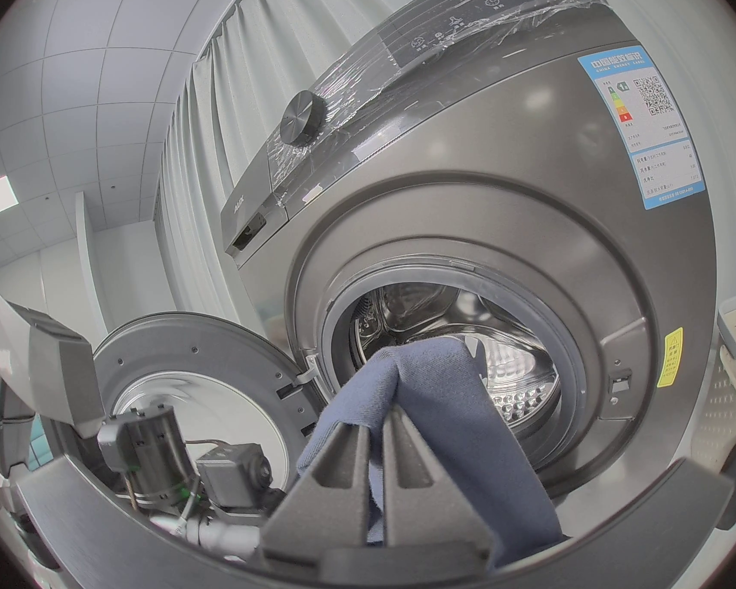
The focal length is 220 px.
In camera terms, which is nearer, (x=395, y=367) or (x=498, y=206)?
(x=395, y=367)

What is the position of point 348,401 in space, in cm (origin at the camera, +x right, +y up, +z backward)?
(-0.7, -3.9, -7.7)

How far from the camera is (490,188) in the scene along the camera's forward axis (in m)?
0.14

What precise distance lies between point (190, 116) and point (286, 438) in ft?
6.30

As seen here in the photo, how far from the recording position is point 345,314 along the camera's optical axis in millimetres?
282

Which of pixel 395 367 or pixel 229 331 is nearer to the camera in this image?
pixel 395 367

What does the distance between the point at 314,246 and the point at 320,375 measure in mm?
211

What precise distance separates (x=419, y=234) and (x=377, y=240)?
0.04 m

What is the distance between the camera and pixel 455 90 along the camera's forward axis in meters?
0.12

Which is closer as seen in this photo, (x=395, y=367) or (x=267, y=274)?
(x=395, y=367)

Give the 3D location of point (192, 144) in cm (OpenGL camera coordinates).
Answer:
(-114.5, 95.7, -103.1)

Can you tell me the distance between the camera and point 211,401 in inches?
10.66

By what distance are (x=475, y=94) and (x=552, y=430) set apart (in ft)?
1.00

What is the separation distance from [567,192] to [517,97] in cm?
7.1

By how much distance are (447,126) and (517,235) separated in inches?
3.68

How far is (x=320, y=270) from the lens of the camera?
0.883 ft

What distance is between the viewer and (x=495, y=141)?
0.12 metres

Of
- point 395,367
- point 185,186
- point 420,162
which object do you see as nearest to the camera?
point 395,367

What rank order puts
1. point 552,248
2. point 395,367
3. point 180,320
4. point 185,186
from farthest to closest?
point 185,186
point 180,320
point 552,248
point 395,367

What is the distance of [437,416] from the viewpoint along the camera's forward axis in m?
0.09

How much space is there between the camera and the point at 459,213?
158mm

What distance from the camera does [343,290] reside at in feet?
0.82

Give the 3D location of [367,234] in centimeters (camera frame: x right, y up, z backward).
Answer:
(0.0, 5.9, -21.3)
